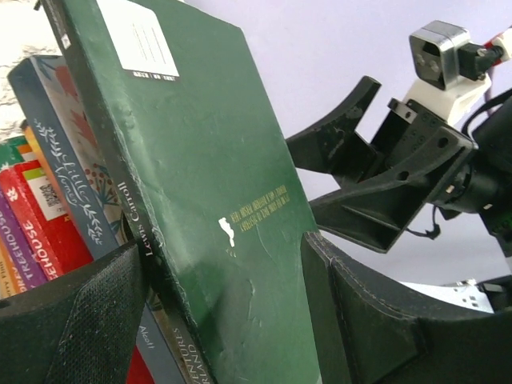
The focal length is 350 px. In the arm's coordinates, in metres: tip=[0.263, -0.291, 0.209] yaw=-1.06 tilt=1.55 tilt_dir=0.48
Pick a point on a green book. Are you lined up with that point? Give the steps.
Green book: pixel (162, 64)
Going straight down, the gripper lands at: (218, 242)
Offset right in the picture ≈ -0.052 m
Offset up in the picture ≈ 0.065 m
Picture right, in the arm's axes = (cos(yaw), sin(yaw)) = (cos(-1.06), sin(-1.06)) = (0.489, -0.872)
Picture up, in the arm's axes = (-sin(yaw), cos(yaw)) = (0.872, 0.489)
Move = offset right * picture right + offset up * picture up = -0.052 * (0.489, -0.872) + 0.065 * (0.872, 0.489) = (0.031, 0.077) m
Goal = tip + move = (0.263, -0.291) + (0.031, 0.077) = (0.294, -0.214) m
Distance to move = sqrt(0.031^2 + 0.077^2) = 0.083 m
Lined up (within 0.02 m)? 0.083 >= 0.02, so no
